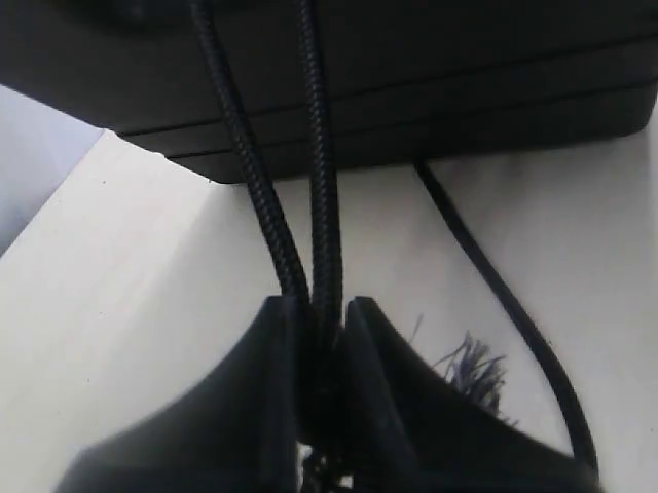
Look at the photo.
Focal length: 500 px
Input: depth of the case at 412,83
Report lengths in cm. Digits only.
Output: 22.4
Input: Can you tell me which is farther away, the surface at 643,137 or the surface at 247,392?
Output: surface at 643,137
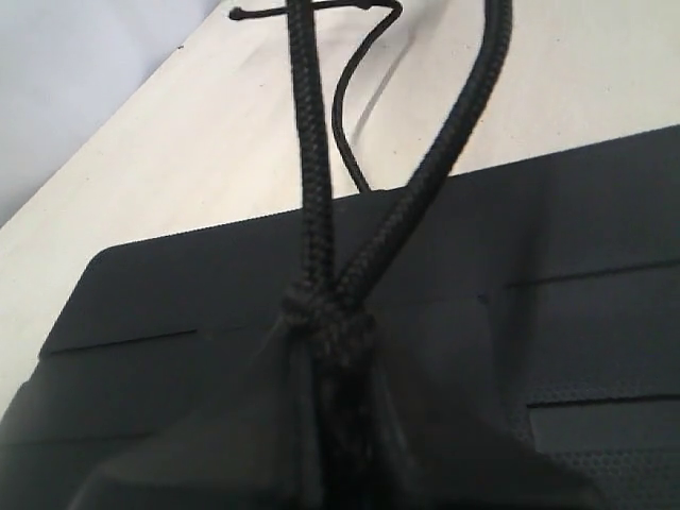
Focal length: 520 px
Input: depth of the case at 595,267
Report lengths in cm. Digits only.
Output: 14.5
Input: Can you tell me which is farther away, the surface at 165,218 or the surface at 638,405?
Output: surface at 165,218
